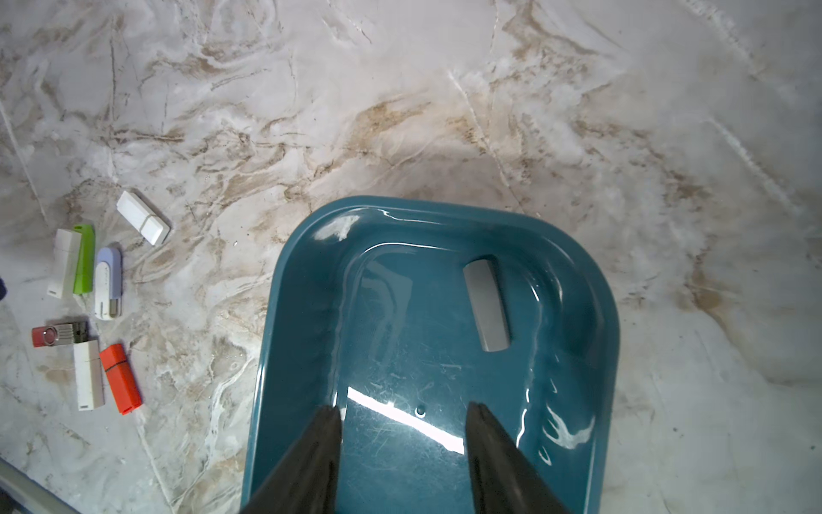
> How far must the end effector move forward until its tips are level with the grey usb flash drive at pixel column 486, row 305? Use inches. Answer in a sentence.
Along the gripper's pointing direction, the grey usb flash drive at pixel column 486, row 305 lies ahead of the fingertips by 3.5 in.
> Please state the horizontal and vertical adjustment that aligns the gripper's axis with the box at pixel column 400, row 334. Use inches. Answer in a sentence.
Aligning the claw with the box at pixel column 400, row 334 in gripper coordinates takes 0.2 in to the left and 1.8 in down.
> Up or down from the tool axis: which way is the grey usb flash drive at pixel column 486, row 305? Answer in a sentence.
In the end effector's frame, pointing straight at the grey usb flash drive at pixel column 486, row 305 requires the gripper to move down.
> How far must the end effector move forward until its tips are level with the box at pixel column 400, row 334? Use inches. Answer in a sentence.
Along the gripper's pointing direction, the box at pixel column 400, row 334 lies ahead of the fingertips by 3.6 in.
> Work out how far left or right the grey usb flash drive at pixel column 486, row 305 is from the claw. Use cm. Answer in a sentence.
Seen from the wrist camera, the grey usb flash drive at pixel column 486, row 305 is offset from the fingertips by 5.0 cm to the right.
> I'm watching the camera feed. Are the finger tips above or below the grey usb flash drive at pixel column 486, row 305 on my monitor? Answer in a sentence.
In the shot, the finger tips are below the grey usb flash drive at pixel column 486, row 305.
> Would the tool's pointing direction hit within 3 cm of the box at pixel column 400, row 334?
no
